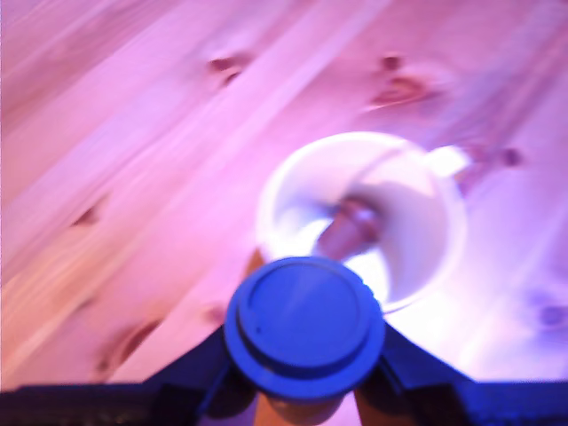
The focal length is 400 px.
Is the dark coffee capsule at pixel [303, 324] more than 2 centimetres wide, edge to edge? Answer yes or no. Yes
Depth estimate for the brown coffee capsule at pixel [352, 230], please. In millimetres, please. I'd estimate 221 millimetres.
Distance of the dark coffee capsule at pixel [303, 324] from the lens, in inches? Around 3 inches.
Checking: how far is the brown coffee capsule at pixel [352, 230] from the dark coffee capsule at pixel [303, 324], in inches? It comes to 6 inches.
